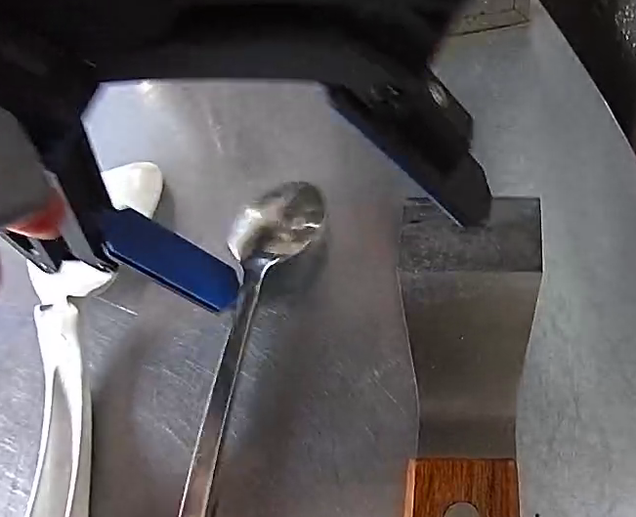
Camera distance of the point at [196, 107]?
11.7 inches.
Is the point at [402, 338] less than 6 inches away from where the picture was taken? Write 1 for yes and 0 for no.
0
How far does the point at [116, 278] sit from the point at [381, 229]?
4.3 inches.
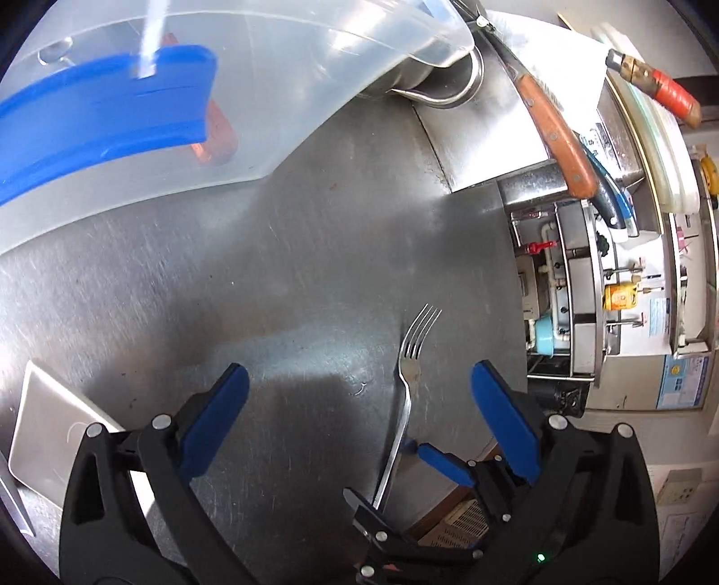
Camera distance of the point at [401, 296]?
8.7 inches.
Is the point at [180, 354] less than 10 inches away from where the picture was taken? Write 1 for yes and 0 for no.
1
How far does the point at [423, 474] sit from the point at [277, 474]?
5.9 inches.
